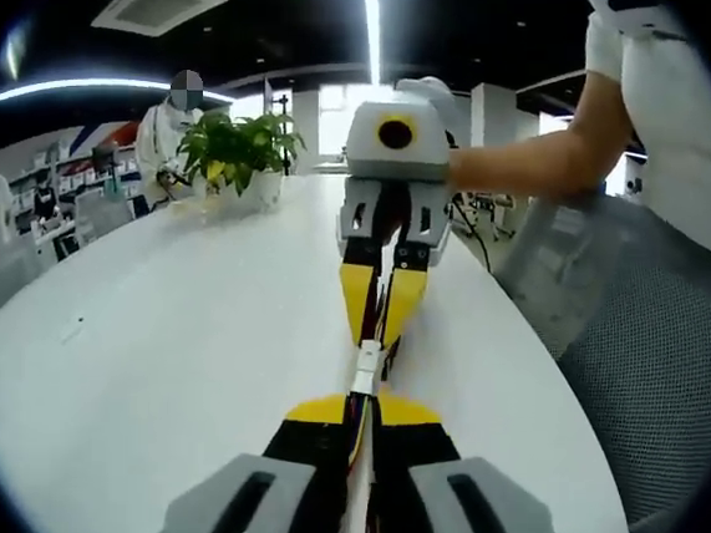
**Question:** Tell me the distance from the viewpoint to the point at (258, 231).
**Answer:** 554 mm.

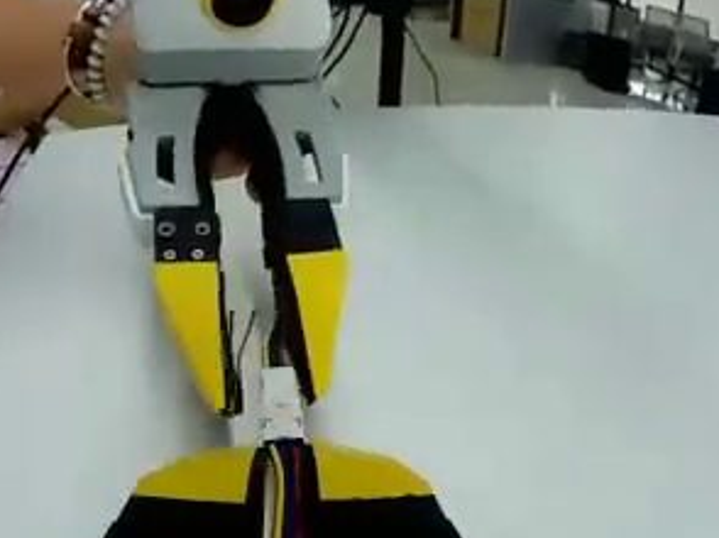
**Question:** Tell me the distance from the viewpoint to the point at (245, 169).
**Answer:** 221 mm.

